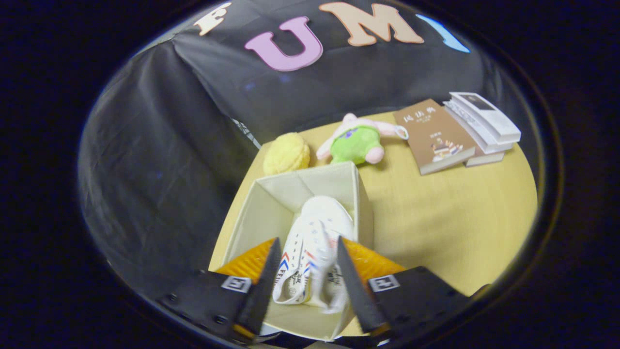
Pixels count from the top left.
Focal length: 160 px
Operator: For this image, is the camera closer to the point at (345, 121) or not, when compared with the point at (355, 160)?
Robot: No
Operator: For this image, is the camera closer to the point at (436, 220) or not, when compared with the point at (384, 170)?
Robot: Yes
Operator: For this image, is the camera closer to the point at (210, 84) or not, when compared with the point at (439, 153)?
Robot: No
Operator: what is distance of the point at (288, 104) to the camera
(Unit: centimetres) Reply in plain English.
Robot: It's roughly 68.9 centimetres from the lens.
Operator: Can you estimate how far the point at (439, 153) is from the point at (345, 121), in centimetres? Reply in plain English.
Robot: Estimated: 35.6 centimetres.
